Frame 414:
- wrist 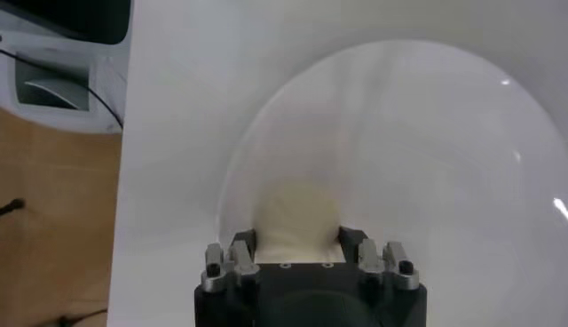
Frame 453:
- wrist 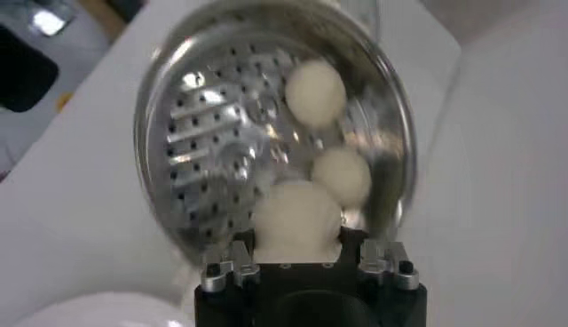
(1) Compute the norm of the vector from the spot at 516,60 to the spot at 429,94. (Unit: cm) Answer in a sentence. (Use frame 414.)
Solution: They're about 10.0 centimetres apart.
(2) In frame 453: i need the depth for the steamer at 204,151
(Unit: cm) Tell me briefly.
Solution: Looks like 31.2 centimetres.
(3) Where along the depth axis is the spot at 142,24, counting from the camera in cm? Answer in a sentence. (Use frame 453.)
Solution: It's 44.5 centimetres away.
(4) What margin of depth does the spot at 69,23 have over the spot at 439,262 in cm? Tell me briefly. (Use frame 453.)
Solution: Something like 36.4 centimetres.
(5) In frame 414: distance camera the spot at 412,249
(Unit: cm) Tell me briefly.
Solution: Maybe 26.8 centimetres.
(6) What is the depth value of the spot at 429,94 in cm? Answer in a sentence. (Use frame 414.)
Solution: The spot at 429,94 sits about 25.7 centimetres away.
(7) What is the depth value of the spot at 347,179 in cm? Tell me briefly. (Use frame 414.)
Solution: Maybe 26.0 centimetres.
